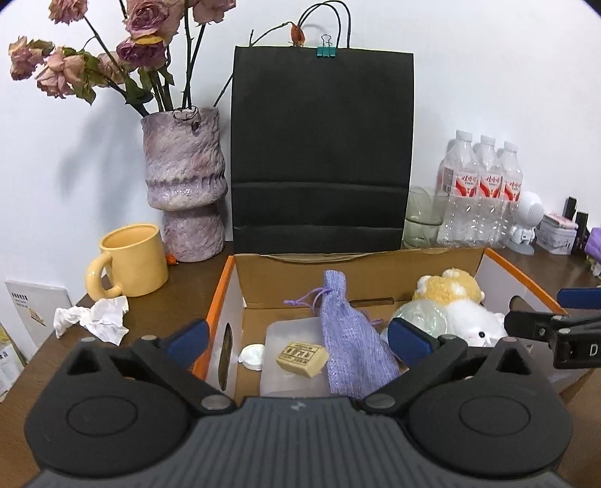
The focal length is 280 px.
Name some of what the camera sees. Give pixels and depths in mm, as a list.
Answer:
- black paper bag [320,150]: 363 mm
- crumpled tissue [93,319]: 265 mm
- purple drawstring pouch [351,337]: 213 mm
- tan eraser block [301,359]: 177 mm
- open cardboard box [360,268]: 314 mm
- yellow mug [129,259]: 318 mm

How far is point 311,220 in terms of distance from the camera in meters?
0.402

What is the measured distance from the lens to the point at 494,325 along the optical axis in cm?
21.0

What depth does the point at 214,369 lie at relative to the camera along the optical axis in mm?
175

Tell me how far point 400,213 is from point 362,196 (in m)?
0.065

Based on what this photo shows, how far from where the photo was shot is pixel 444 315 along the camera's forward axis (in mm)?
220

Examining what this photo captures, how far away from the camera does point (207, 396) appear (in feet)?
0.203

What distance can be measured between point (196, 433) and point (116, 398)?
0.024 metres

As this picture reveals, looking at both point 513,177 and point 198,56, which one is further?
point 513,177

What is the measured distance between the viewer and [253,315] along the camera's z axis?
314 millimetres

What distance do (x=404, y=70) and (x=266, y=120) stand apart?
204 mm

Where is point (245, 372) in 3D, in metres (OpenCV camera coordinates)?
(-0.049, 0.110, 0.237)

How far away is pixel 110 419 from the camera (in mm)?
44

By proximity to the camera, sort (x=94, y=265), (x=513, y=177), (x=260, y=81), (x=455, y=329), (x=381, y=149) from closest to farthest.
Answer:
(x=455, y=329) → (x=94, y=265) → (x=260, y=81) → (x=381, y=149) → (x=513, y=177)

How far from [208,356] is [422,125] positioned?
0.501 m

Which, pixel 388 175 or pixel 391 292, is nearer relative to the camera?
pixel 391 292

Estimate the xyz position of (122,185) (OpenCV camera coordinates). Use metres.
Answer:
(-0.367, -0.138, 0.488)

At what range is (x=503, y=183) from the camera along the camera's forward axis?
0.435 m
